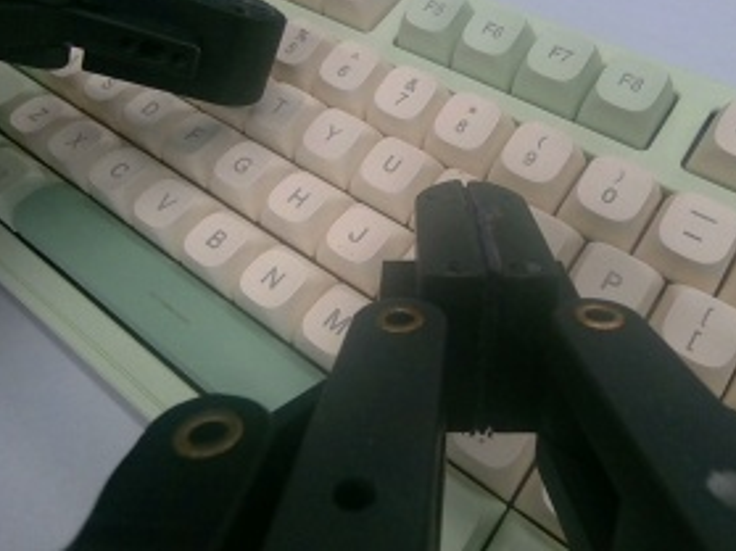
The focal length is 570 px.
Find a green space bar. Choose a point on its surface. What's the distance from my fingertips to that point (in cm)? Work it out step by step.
Where the fingertips would meet: pixel (468, 277), depth ≈ 11.2 cm
Green space bar: pixel (185, 320), depth ≈ 12.5 cm
Forward = object depth − fingertip depth = 12.5 − 11.2 = 1.3 cm
Right of the fingertips ≈ -6.1 cm
Down from the fingertips ≈ 1.0 cm
Distance = √(forward² + right² + down²) = √(1.3² + (-6.1)² + 1.0²) = 6.3 cm
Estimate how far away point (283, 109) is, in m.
0.150
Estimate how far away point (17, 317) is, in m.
0.160
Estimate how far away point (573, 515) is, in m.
0.069
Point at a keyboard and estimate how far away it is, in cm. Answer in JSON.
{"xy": [188, 225], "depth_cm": 13.6}
